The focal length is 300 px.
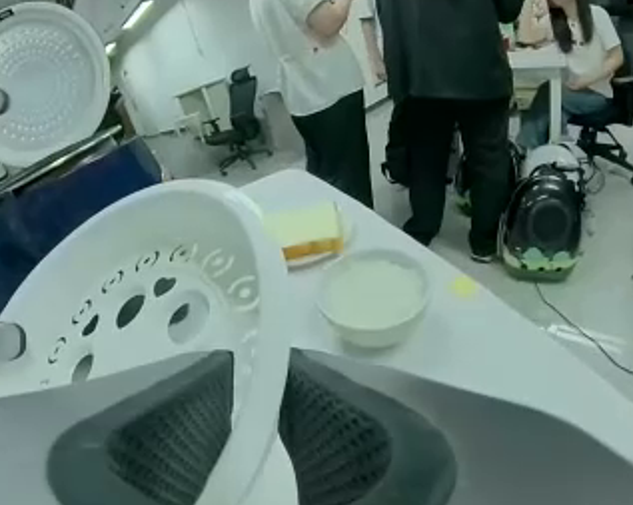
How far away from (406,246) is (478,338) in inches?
5.78

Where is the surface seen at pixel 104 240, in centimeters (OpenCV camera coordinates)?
(-13.5, -0.4, 16.4)

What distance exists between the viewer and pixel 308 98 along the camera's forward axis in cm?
110.6

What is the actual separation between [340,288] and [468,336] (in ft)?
0.38

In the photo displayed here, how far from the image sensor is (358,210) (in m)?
0.46

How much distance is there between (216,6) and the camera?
284.2 cm

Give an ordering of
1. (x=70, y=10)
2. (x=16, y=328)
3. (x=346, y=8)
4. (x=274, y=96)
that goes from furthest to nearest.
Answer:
1. (x=274, y=96)
2. (x=346, y=8)
3. (x=70, y=10)
4. (x=16, y=328)

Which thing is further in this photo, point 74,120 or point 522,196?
point 522,196

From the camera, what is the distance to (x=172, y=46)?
353.1 cm

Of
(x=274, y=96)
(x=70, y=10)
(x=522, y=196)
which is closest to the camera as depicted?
(x=70, y=10)

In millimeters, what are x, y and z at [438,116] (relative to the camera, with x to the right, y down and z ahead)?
(464, -480, 1026)

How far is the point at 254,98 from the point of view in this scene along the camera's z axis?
293.1cm

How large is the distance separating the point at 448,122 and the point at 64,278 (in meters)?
1.22

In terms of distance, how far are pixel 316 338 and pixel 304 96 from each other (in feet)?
3.53

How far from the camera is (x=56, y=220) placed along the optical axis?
0.19 m

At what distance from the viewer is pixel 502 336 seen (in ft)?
0.79

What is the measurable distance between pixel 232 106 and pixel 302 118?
232.8 cm

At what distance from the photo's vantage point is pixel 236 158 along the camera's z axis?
3.18 m

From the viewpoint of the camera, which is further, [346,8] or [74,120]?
[346,8]

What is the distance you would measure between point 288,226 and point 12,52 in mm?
512

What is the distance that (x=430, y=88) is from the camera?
892 mm

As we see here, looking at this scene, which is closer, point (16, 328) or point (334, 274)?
point (16, 328)

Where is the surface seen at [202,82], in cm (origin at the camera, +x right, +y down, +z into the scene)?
(-160.3, -245.4, 370.0)
